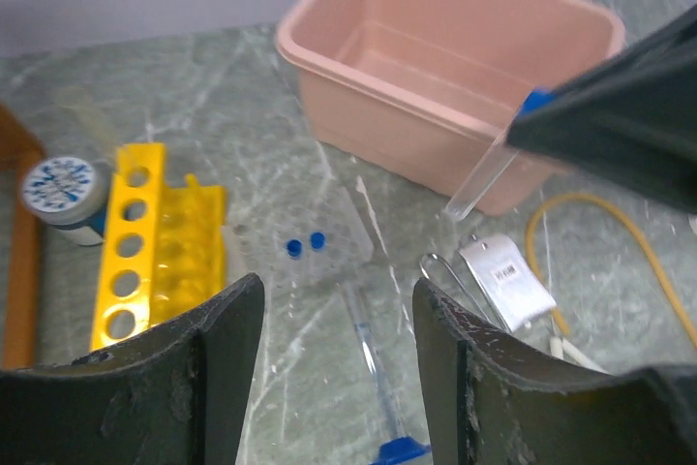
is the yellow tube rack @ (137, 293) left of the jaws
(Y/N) Y
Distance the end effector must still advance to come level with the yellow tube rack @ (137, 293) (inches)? ~3.2in
